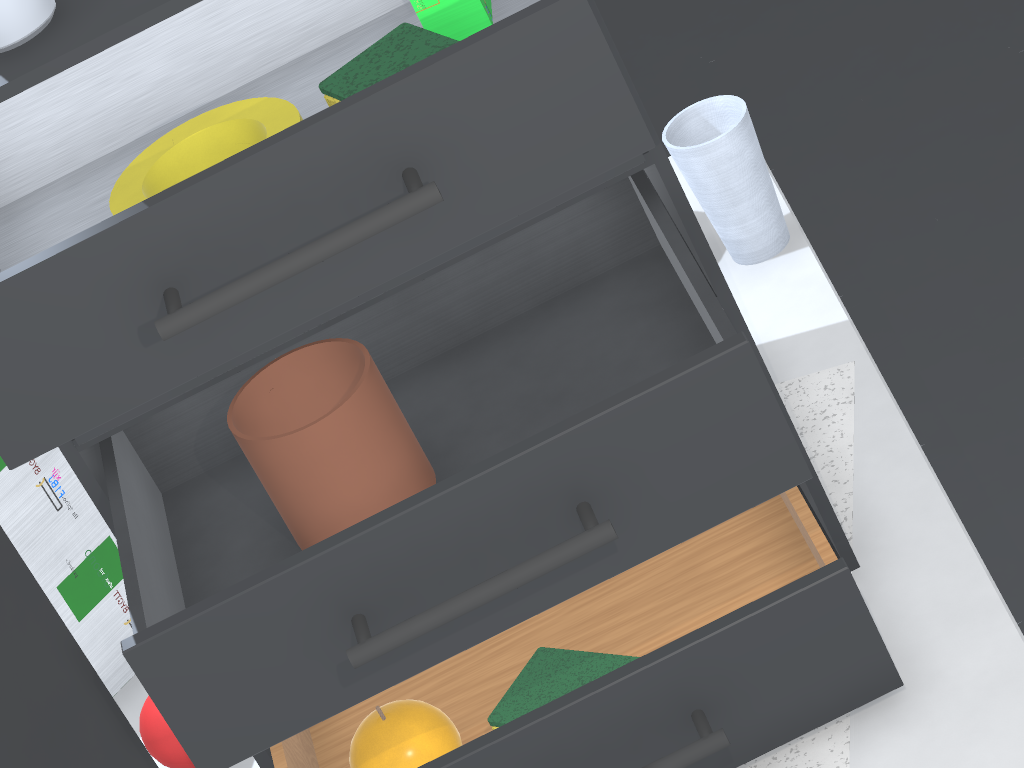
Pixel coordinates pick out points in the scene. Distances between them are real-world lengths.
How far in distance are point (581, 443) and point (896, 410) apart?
1.654 ft

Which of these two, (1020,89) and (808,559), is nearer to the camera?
(808,559)

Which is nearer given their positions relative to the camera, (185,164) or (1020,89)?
(185,164)

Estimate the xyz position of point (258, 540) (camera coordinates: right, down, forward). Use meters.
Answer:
(-0.149, 0.092, 1.843)

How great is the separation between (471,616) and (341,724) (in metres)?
0.399

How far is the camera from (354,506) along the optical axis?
1.769 metres

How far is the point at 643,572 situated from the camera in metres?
2.033

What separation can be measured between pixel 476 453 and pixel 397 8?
0.861ft

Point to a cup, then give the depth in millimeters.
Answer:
[729,176], 2249 millimeters

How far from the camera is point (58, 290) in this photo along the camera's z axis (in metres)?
1.537

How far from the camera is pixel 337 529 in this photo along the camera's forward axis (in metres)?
1.777

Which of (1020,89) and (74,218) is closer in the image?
(74,218)

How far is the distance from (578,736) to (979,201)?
6.430 ft

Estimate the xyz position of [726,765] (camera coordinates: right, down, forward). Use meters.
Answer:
(0.126, 0.224, 1.841)

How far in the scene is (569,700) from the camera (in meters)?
1.801

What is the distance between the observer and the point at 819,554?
1.844 meters

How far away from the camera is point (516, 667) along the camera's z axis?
6.591ft

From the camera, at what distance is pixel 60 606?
2.157 metres
